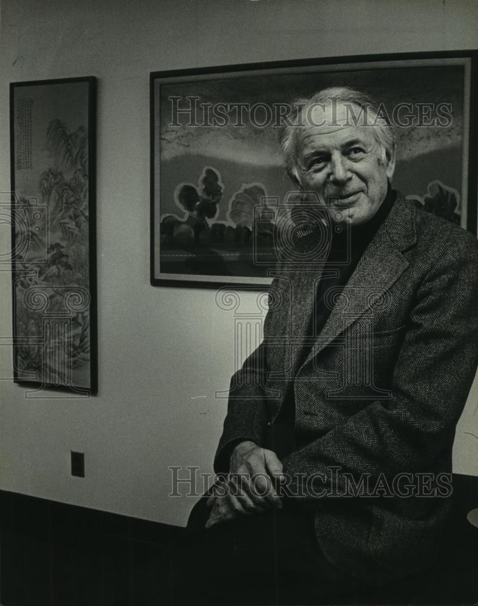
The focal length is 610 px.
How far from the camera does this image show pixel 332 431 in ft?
4.13

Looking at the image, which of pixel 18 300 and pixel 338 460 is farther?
pixel 18 300

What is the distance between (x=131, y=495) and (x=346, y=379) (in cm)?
61

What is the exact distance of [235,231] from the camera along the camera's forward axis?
1.32 metres

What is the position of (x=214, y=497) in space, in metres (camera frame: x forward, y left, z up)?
(1.37, 0.06, -0.44)

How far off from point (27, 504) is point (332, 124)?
1.21 m

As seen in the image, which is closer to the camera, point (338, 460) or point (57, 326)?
point (338, 460)

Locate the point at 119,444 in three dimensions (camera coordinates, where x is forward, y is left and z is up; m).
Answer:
(1.47, 0.29, -0.34)

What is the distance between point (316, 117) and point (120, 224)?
20.0 inches

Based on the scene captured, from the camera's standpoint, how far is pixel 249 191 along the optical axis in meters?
1.30

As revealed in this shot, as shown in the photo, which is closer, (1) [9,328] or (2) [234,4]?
(2) [234,4]

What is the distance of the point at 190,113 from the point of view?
1.34 m

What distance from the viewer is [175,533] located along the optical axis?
142 centimetres

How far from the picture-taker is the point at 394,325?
122cm

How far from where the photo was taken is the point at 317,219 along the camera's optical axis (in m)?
1.28

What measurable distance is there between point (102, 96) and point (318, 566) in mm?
1142

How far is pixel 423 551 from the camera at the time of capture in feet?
4.08

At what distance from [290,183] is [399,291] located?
32cm

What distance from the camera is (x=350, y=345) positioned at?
125 cm

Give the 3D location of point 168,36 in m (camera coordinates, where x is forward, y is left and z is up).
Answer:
(1.35, 0.16, 0.59)

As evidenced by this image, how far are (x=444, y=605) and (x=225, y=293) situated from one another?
79 centimetres
